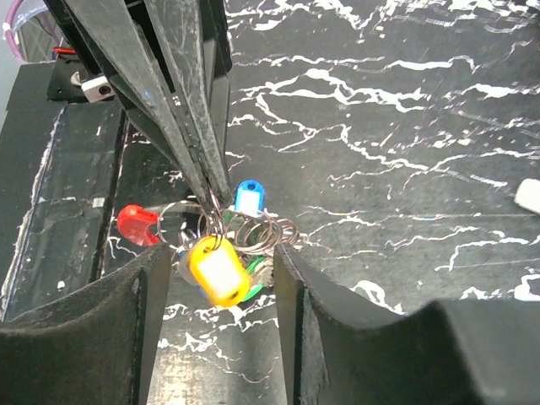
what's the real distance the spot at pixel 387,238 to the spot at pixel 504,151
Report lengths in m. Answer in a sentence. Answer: The distance is about 0.134m.
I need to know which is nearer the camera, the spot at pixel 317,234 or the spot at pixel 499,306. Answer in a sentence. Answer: The spot at pixel 499,306 is nearer the lens.
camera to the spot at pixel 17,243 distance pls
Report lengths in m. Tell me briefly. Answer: 0.288m from the camera.
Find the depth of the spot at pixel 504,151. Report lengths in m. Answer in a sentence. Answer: That's 0.327m.
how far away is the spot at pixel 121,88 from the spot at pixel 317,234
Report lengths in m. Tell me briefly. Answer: Approximately 0.187m.
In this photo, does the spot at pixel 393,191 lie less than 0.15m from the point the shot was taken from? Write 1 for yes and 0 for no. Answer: 0
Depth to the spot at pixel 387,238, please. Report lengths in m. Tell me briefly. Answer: About 0.292m from the camera.
